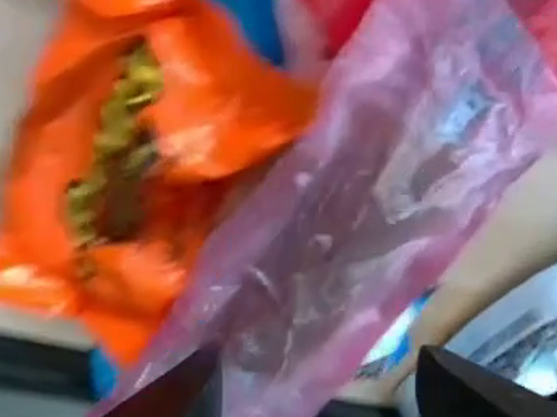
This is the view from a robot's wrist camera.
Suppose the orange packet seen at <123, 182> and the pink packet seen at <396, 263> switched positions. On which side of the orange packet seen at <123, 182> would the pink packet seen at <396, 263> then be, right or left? left
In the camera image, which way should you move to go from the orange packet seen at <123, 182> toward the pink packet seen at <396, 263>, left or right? right
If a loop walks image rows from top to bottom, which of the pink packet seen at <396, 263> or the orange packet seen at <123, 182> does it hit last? the pink packet
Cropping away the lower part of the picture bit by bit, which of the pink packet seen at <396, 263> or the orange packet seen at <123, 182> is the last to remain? the orange packet
